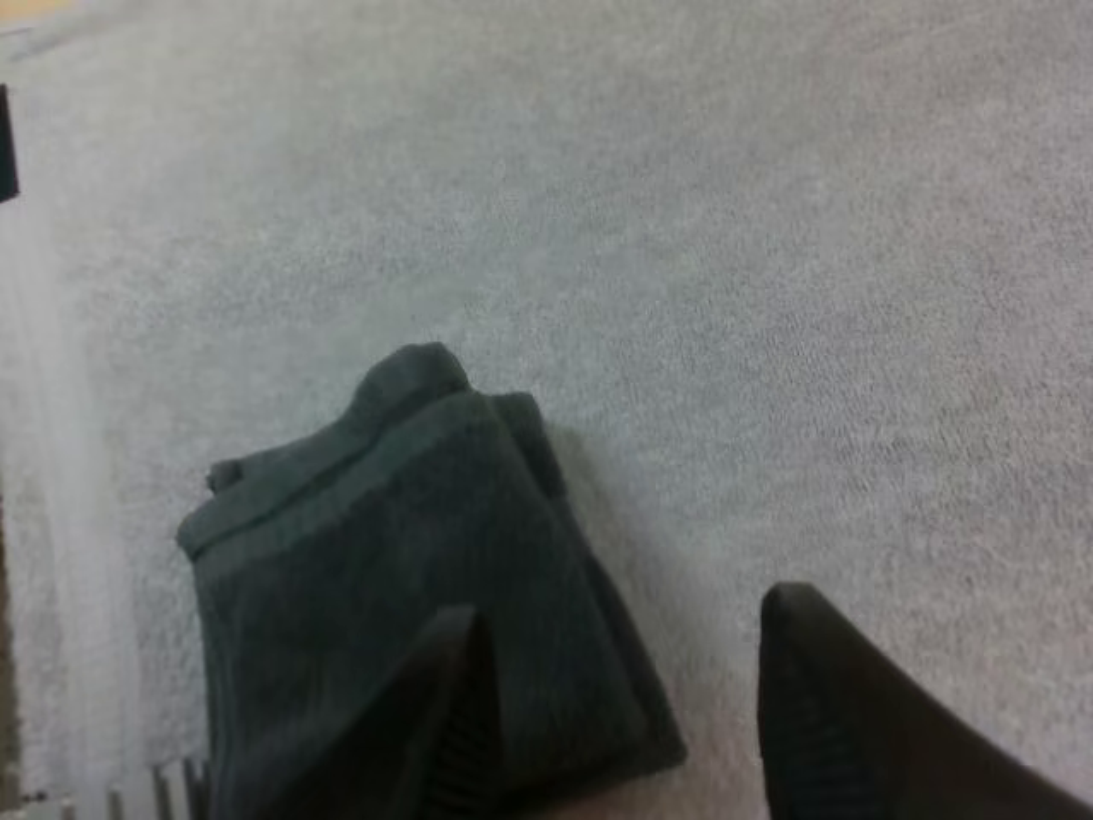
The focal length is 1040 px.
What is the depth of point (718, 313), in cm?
42.4
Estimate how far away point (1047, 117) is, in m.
0.42
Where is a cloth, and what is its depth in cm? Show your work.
Pixel: (415, 508)
Endpoints: (206, 662), (582, 542)
Apparent span = √((582 − 206)² + (662 − 542)²) = 395 px
Real span ≈ 14.5 cm
Distance from the camera = focal length × real span / apparent span = 1040 × 14.5 / 395 = 38.2 cm
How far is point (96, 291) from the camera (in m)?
0.47
